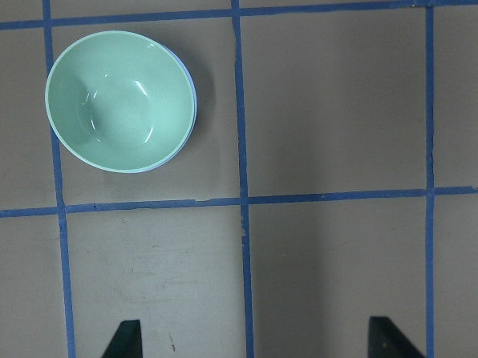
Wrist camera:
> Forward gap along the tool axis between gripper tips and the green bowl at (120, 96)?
0.325 meters.
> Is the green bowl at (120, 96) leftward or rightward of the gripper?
Left.
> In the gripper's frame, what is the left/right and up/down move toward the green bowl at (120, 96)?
0.144 meters left / 0.144 meters up.
